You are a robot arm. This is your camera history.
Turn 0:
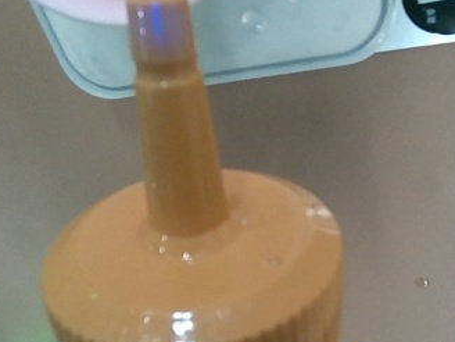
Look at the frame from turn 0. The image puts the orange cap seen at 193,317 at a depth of 2.8 inches.
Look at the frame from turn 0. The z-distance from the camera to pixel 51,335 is 18.2 inches.
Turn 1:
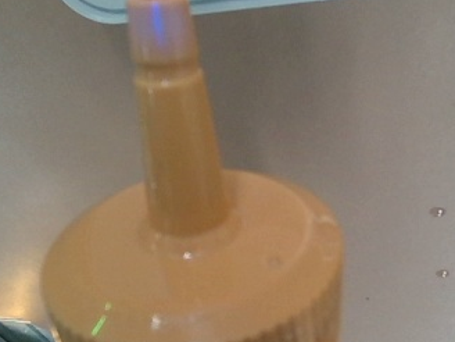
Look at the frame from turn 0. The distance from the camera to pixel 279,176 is 11.9 inches.
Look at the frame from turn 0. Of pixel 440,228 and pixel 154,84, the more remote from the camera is pixel 440,228.
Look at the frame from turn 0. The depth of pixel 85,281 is 3.1 inches.
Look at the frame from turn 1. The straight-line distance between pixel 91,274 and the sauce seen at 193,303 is 0.7 inches.
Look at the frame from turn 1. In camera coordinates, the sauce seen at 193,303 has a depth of 2.9 inches.
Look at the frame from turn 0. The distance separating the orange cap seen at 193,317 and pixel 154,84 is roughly 1.2 inches.
